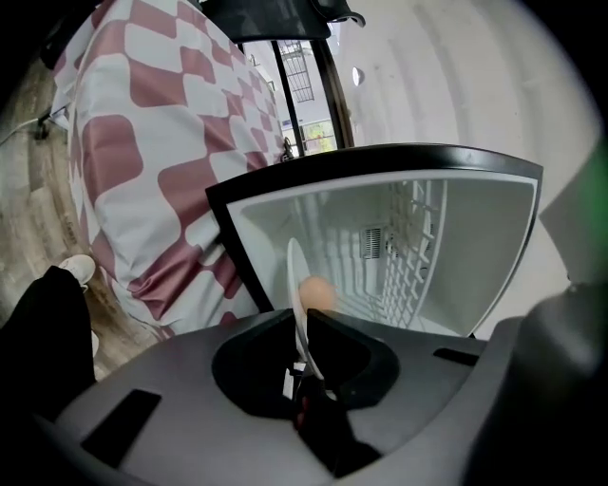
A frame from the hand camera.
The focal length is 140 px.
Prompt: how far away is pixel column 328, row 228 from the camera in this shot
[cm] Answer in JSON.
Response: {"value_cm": 34.2}

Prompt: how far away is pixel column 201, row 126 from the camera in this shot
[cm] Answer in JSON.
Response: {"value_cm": 13.5}

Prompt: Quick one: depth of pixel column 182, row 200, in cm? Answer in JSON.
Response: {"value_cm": 11.8}

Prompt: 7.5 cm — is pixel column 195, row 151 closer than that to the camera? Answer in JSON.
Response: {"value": false}

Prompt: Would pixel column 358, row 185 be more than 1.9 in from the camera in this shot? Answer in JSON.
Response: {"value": true}

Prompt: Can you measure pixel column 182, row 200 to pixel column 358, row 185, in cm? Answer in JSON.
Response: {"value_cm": 16.6}

